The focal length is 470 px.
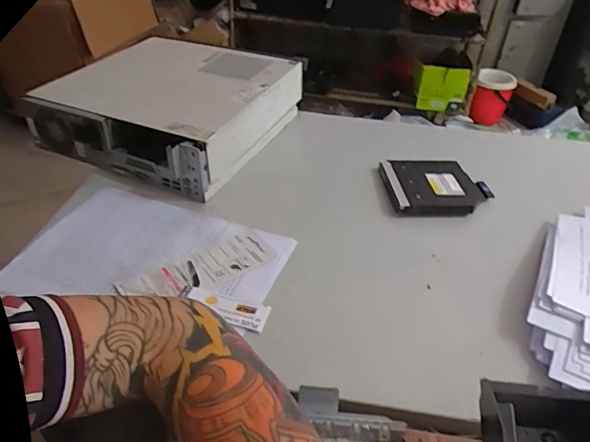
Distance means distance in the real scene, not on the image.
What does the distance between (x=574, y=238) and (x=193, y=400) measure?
20.87 inches

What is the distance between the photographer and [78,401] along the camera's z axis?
11.47 inches

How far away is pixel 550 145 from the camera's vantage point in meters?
0.948

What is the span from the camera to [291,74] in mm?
854

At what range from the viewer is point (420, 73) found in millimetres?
2512

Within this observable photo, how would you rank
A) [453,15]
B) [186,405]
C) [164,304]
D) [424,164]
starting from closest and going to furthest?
[186,405]
[164,304]
[424,164]
[453,15]

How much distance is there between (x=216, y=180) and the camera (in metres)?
0.724

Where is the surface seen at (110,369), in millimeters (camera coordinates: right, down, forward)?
(-117, 95, 297)

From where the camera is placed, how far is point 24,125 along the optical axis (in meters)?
0.864

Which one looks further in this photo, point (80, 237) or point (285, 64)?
point (285, 64)

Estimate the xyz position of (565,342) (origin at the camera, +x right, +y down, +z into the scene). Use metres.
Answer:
(0.276, 0.124, 0.476)

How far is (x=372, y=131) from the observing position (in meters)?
0.909

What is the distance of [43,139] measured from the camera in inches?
33.19

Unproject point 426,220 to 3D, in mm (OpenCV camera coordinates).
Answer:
(190, 0, 671)

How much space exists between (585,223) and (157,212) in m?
0.608

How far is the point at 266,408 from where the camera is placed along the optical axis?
281 mm

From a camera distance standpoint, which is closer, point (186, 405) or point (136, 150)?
point (186, 405)

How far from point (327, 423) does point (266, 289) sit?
0.231 meters

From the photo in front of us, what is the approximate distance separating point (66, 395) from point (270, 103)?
2.061 feet

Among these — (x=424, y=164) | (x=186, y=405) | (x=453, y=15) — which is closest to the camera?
(x=186, y=405)

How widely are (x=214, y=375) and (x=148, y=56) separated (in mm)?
863
